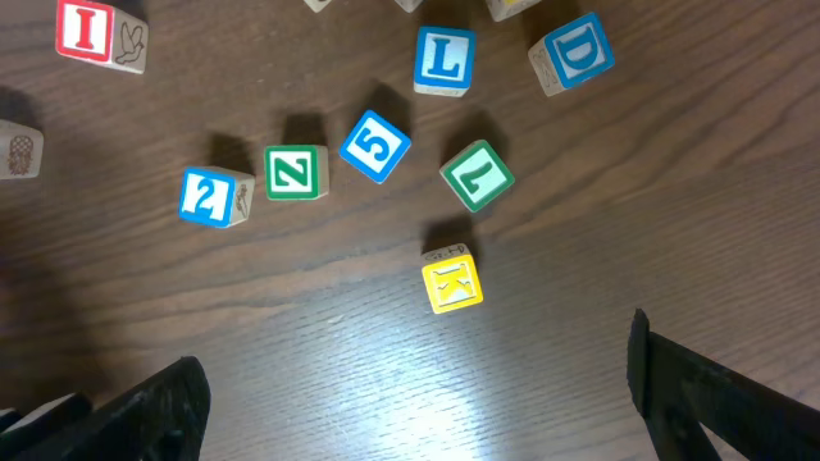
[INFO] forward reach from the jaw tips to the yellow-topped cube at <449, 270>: 13.7 cm
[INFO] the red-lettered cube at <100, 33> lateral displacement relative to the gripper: 16.5 cm to the left
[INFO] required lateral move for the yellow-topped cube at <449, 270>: right
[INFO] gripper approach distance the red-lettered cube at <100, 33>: 17.1 cm
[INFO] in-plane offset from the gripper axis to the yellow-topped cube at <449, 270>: 2.4 cm to the right / 5.1 cm down
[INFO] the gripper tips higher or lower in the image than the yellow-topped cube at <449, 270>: lower
